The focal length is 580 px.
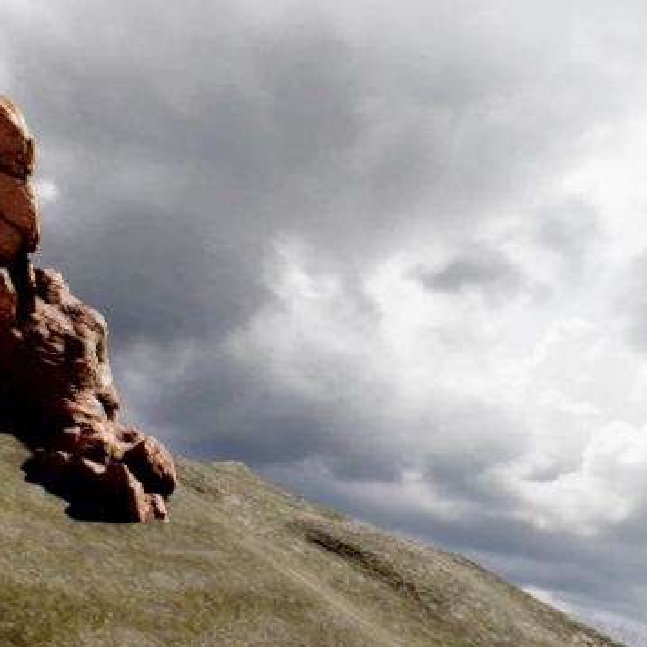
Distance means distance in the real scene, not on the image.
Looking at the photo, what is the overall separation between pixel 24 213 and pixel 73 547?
975cm

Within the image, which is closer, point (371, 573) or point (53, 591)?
point (53, 591)

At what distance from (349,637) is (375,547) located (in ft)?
85.3

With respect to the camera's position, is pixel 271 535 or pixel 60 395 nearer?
pixel 60 395

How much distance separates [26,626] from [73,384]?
380 inches

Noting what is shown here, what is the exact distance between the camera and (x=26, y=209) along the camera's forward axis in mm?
16111

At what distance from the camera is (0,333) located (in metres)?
15.8

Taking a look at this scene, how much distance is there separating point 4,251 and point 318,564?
912 inches

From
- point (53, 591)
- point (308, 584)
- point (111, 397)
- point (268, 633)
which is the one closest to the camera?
point (53, 591)

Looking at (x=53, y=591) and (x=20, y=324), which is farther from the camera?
(x=20, y=324)

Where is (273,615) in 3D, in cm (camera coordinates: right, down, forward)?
(-97, 573, 1112)

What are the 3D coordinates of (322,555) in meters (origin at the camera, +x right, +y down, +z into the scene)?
(-0.02, 13.38, 32.72)

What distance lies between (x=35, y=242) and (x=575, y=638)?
46.9 m

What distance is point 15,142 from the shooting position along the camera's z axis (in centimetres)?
1584

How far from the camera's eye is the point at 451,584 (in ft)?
111

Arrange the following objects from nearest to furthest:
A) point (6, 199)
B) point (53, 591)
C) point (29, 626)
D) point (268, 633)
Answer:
point (29, 626)
point (53, 591)
point (268, 633)
point (6, 199)

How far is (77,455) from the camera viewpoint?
1361 centimetres

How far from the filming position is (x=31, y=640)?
735 cm

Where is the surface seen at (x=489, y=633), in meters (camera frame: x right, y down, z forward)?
(8.12, 15.17, 27.49)

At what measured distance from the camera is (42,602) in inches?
321

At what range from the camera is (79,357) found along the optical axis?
1695 centimetres

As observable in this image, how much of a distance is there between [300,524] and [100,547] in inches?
1148

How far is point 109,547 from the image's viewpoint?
11.0 m
